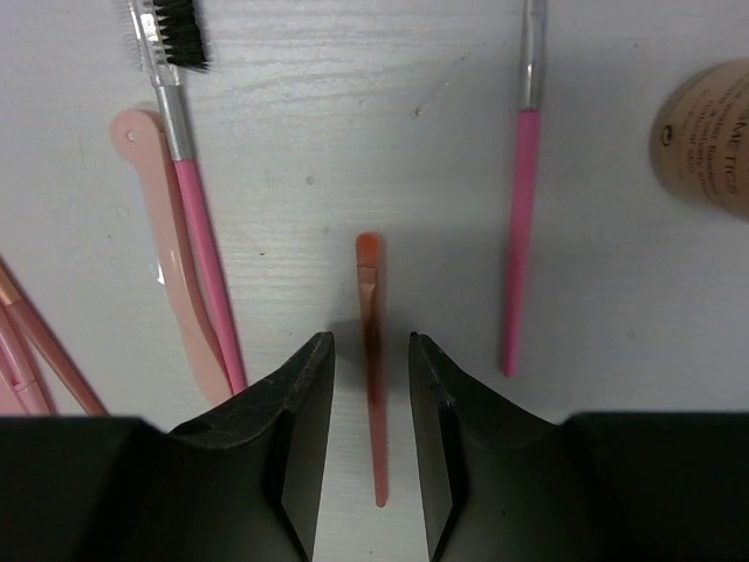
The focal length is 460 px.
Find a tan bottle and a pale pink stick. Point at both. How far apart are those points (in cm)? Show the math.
Tan bottle: pixel (700, 129), depth ~ 10.4 cm
Pale pink stick: pixel (527, 149), depth ~ 12.5 cm
Gap in the image plane ~ 3.3 cm
Depth gap = 12.5 - 10.4 = 2.1 cm
Total distance = sqrt(gap in the image plane**2 + depth gap**2) = sqrt(3.3**2 + 2.1**2) = 3.9 cm
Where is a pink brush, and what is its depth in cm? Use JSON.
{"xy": [529, 87], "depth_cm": 11.9}
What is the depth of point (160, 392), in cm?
16.8
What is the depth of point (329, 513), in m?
0.18
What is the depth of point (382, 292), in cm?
14.6
